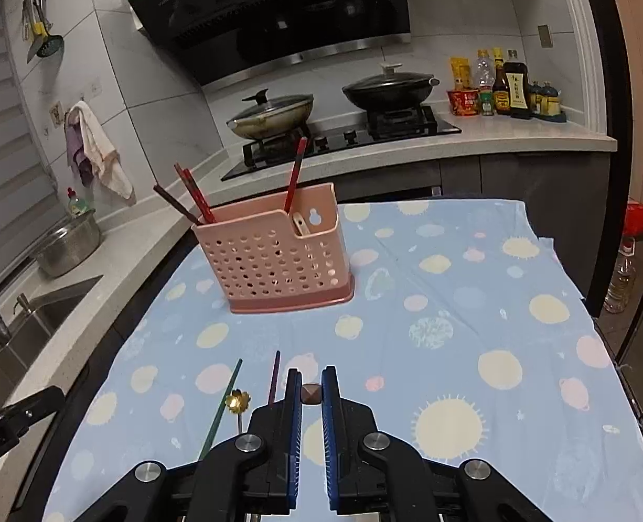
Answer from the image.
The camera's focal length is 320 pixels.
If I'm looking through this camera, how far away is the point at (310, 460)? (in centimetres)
25.0
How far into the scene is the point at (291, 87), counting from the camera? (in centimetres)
126.3
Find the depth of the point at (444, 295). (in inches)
15.5
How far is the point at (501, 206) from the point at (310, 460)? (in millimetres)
535
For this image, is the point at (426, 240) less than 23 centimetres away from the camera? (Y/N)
N
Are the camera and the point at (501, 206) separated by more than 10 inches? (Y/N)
Y
